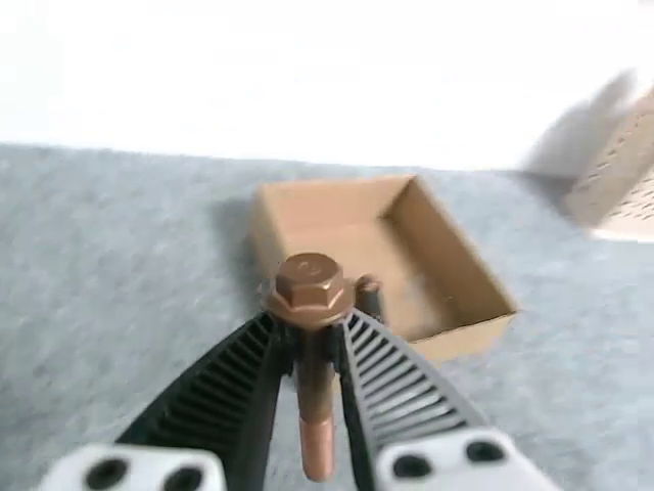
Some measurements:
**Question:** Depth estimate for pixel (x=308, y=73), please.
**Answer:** 40.6 centimeters, roughly.

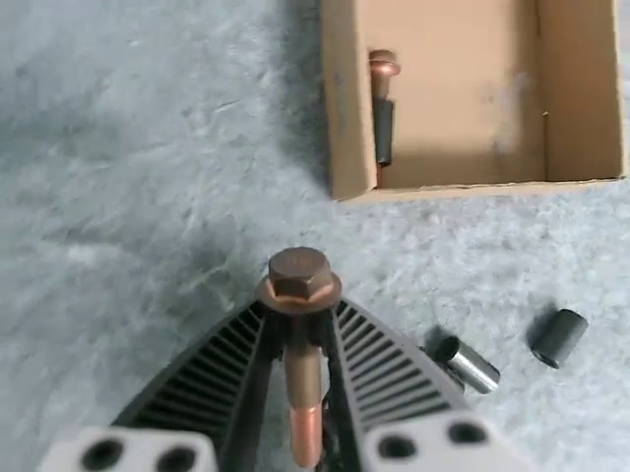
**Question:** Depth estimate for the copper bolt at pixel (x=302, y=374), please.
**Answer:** 12.3 centimeters, roughly.

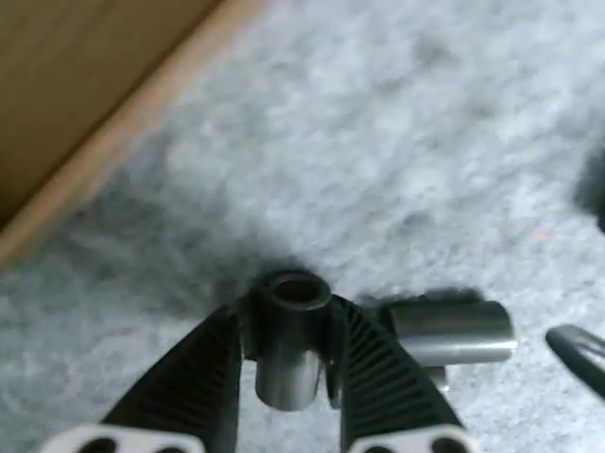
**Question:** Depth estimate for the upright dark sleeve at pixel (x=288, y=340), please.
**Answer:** 10.6 centimeters, roughly.

